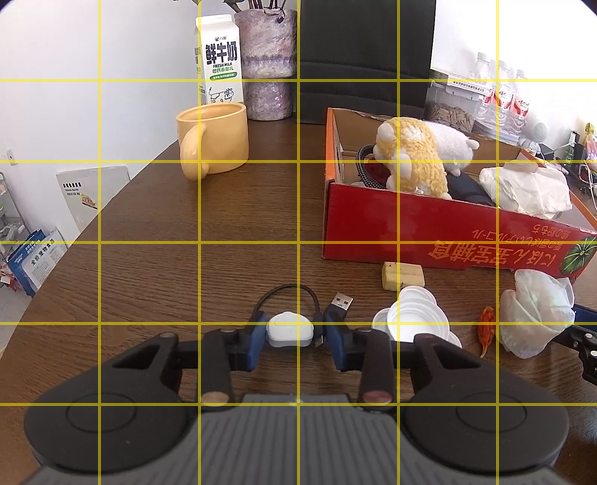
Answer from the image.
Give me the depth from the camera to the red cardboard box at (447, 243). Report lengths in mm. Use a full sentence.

From the lens, the red cardboard box at (447, 243) is about 196 mm away.

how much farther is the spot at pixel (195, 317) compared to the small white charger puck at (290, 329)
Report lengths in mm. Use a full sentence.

The depth offset of the spot at pixel (195, 317) relative to the small white charger puck at (290, 329) is 36 mm.

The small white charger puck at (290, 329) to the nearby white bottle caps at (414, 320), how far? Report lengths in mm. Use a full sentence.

distance from the small white charger puck at (290, 329) to the nearby white bottle caps at (414, 320) is roughly 74 mm

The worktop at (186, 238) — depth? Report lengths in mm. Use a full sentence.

From the viewpoint of this photo, the worktop at (186, 238) is 246 mm away.

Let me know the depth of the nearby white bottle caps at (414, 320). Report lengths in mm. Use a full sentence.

The nearby white bottle caps at (414, 320) have a depth from the camera of 152 mm.

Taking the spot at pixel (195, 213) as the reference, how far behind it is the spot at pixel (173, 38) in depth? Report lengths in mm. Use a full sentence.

The spot at pixel (173, 38) sits deeper in the scene than the spot at pixel (195, 213), by 213 mm.

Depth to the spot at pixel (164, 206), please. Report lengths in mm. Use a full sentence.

The distance between the camera and the spot at pixel (164, 206) comes out to 287 mm.

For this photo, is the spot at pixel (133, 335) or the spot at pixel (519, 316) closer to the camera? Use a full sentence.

In the comparison between the spot at pixel (133, 335) and the spot at pixel (519, 316), the closer to the camera is the spot at pixel (519, 316).

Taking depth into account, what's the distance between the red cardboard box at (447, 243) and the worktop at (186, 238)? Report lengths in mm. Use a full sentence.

Taking depth into account, the red cardboard box at (447, 243) and the worktop at (186, 238) are 227 mm apart.

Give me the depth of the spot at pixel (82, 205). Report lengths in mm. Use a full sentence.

In camera coordinates, the spot at pixel (82, 205) has a depth of 862 mm.

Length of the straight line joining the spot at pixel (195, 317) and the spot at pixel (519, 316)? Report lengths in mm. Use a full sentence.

The vector from the spot at pixel (195, 317) to the spot at pixel (519, 316) has a length of 223 mm.

